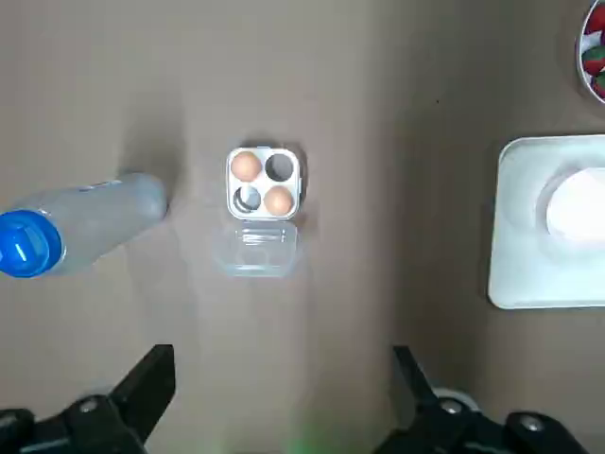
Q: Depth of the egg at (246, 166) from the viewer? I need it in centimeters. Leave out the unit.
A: 50.0
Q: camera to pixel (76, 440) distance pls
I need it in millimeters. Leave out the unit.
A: 81
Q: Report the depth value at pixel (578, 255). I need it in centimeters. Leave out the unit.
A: 56.4
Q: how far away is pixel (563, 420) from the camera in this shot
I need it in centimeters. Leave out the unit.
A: 64.0
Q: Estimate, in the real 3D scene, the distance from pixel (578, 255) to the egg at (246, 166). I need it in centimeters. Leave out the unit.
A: 52.3
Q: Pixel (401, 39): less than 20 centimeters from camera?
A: No
